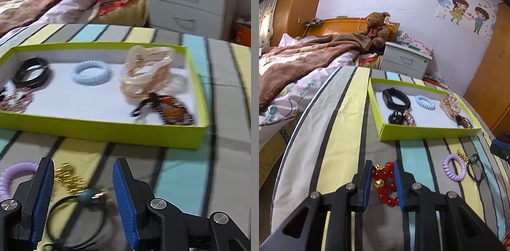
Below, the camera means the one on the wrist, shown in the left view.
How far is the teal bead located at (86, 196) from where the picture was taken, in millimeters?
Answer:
~162 millimeters.
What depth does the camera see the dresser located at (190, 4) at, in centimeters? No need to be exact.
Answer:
~80 centimeters.
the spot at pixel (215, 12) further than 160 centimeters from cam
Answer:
No.
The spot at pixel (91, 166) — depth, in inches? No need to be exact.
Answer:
~8 inches.
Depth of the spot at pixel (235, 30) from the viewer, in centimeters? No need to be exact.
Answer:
~97 centimeters.
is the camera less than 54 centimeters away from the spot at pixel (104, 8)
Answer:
No.
